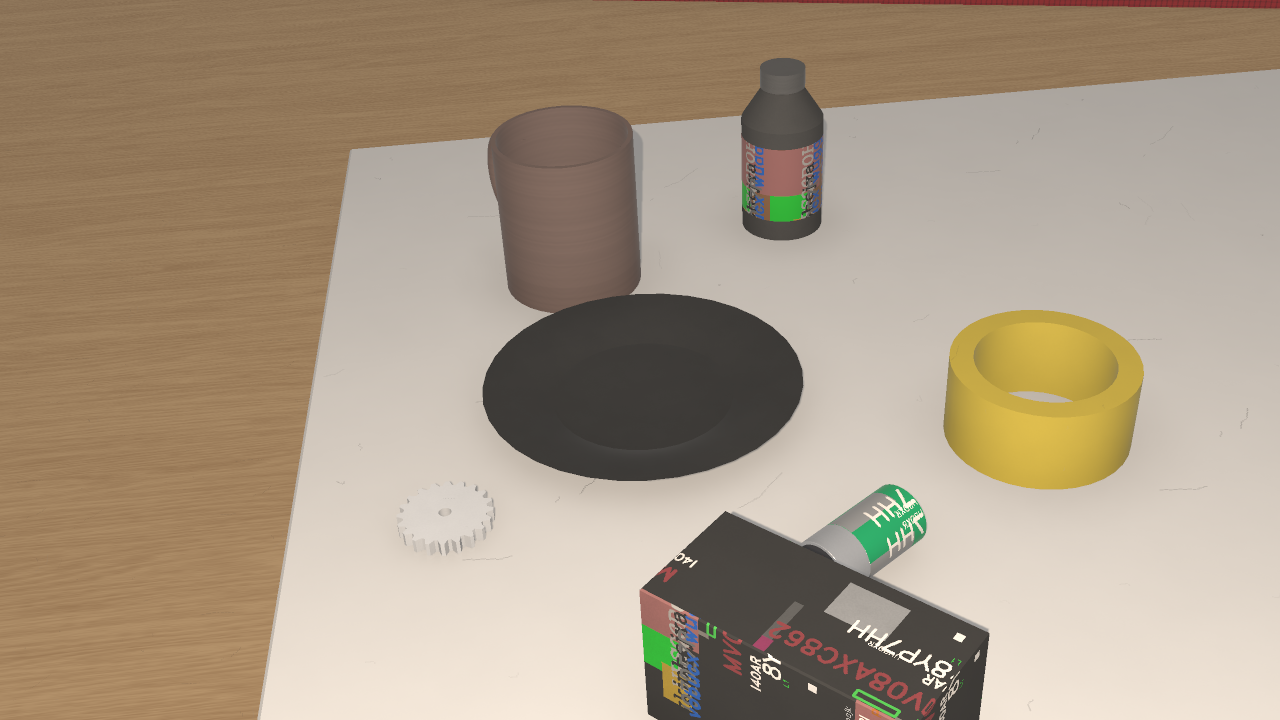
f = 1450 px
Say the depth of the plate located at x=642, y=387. 33.7 inches.
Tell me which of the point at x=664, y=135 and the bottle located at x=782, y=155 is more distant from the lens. The point at x=664, y=135.
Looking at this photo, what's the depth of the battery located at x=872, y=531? 27.7 inches.
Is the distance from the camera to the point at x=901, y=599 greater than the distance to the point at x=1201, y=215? No.
